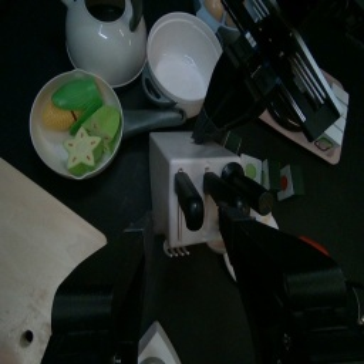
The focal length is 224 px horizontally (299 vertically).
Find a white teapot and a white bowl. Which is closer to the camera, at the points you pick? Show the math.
White teapot: at (106, 29), depth ≈ 28.7 cm
White bowl: at (185, 57), depth ≈ 36.4 cm
Depths: 28.7 < 36.4
Closer: white teapot
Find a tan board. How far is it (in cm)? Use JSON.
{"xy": [32, 263], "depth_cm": 17.1}
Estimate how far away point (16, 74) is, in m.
0.306
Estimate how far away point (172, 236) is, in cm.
20.0
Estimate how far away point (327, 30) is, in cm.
46.1
